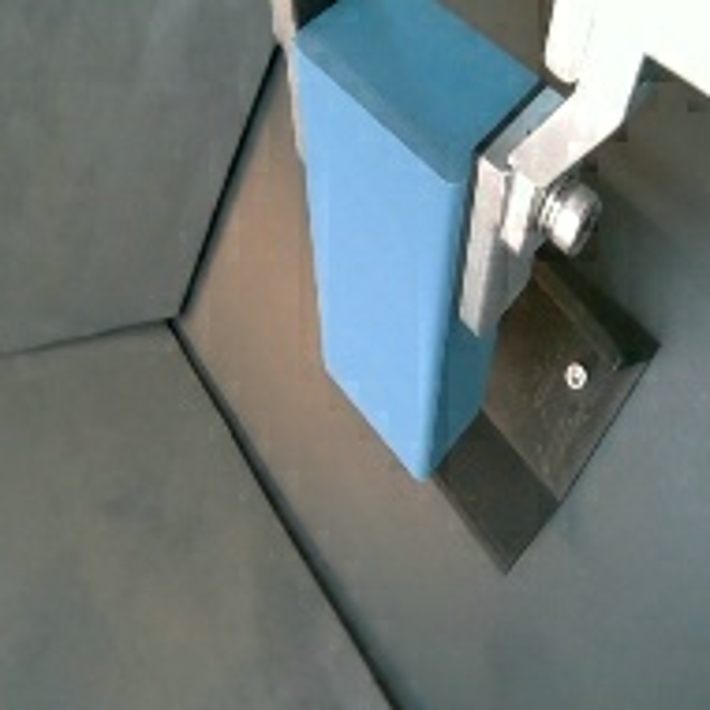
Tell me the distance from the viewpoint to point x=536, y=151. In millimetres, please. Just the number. 104
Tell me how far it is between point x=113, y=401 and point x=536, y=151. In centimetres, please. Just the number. 43.1
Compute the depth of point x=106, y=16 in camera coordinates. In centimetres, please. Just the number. 39.8
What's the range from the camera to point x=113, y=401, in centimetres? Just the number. 46.9
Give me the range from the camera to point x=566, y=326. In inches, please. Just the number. 11.4
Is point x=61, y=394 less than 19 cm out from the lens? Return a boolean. False
